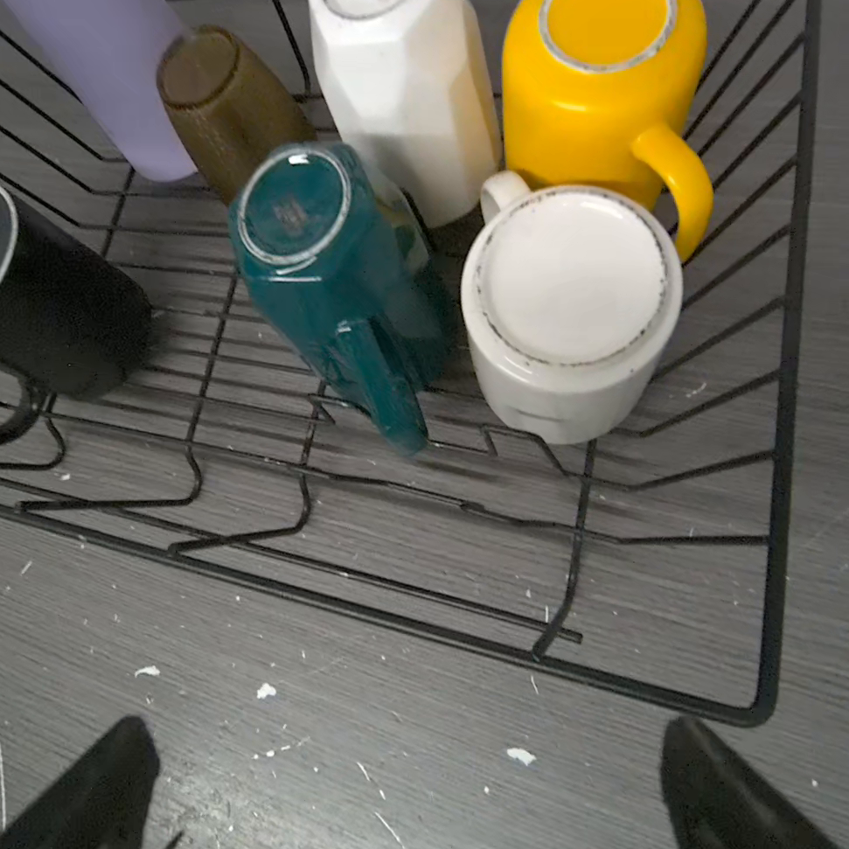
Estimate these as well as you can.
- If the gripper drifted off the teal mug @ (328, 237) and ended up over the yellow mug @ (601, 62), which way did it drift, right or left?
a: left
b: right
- b
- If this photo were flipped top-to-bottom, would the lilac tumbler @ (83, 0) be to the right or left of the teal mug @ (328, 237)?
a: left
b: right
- a
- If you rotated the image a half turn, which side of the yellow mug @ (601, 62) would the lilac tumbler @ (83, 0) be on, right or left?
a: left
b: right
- b
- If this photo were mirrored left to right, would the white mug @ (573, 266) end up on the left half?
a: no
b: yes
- b
